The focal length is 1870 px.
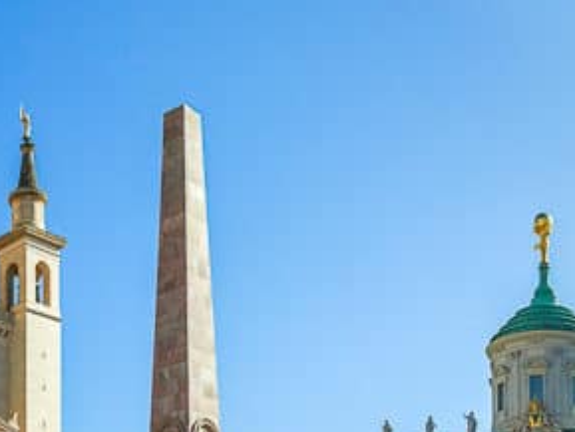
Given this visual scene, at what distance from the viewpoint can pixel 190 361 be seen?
38622 mm

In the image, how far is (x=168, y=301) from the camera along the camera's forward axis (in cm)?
3945

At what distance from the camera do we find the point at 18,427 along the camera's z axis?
74.1m

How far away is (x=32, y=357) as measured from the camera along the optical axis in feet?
250
